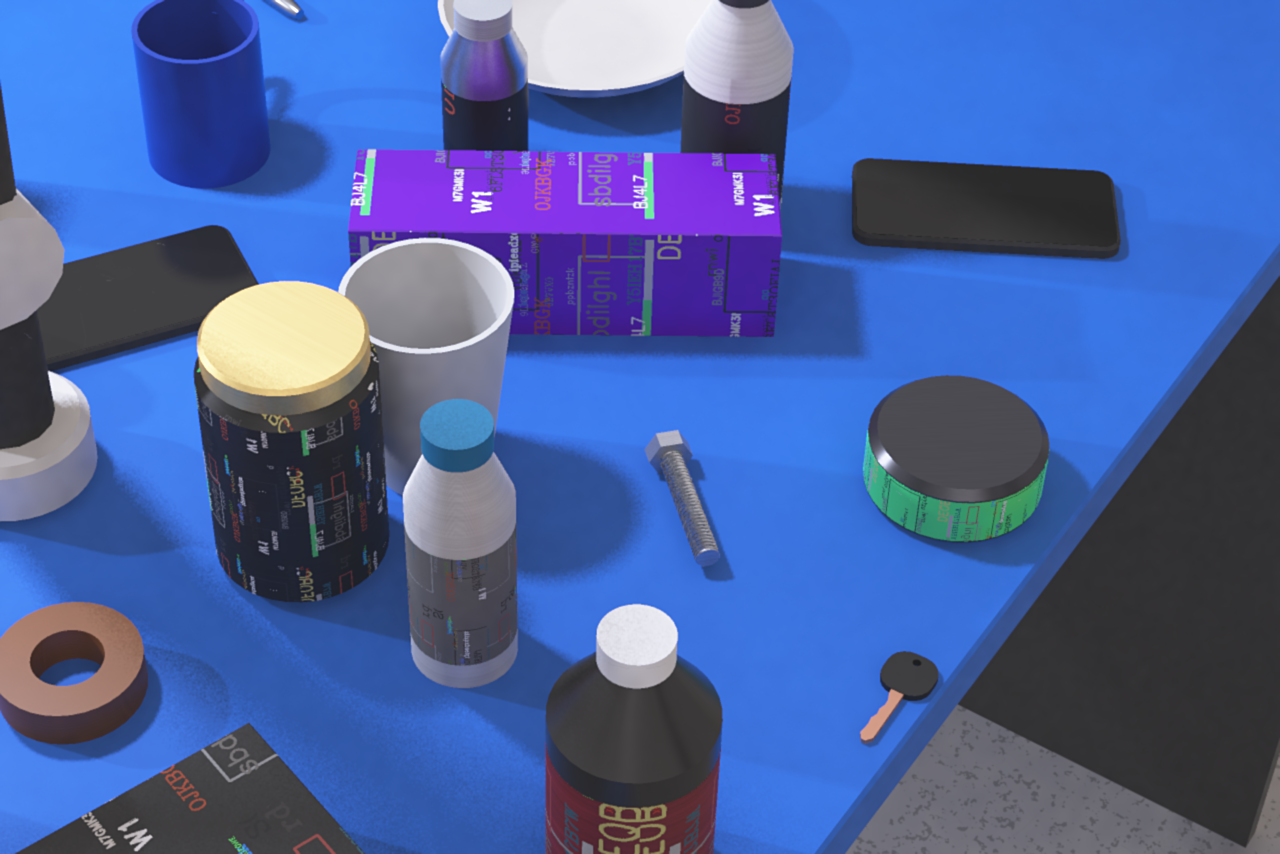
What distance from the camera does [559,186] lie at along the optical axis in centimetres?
126.8

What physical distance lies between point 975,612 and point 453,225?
0.315 m

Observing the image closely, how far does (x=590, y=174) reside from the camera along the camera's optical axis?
127.5 cm

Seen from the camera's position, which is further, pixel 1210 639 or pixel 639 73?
pixel 1210 639

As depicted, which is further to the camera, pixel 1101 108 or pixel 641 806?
pixel 1101 108

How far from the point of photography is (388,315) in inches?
46.96

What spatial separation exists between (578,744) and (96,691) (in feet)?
0.806

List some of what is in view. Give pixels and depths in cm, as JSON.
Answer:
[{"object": "bottle", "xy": [632, 745], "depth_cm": 95.3}]

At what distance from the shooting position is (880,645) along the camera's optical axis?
1.145 m

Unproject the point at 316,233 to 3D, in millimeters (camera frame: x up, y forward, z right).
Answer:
(102, 1342, -170)

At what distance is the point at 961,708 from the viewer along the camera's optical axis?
2.288 meters

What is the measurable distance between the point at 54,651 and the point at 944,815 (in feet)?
4.012

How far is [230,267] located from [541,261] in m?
0.170

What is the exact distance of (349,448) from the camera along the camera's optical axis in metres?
1.096

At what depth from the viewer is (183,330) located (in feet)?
4.195

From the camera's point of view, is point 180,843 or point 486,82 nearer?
point 180,843

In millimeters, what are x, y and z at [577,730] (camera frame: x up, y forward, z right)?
(-114, 960, -23)

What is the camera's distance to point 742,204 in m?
1.261
